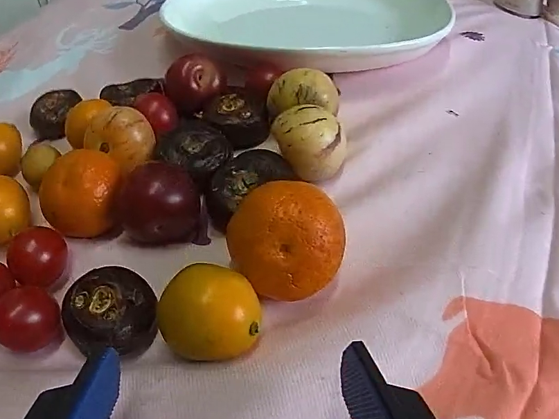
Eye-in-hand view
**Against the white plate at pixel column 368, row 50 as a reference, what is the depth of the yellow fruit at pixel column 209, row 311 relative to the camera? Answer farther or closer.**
closer

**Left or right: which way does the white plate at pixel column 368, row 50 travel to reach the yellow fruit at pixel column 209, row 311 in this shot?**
left

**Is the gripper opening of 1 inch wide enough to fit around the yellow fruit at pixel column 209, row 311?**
no

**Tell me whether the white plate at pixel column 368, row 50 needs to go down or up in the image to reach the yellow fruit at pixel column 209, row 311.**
down

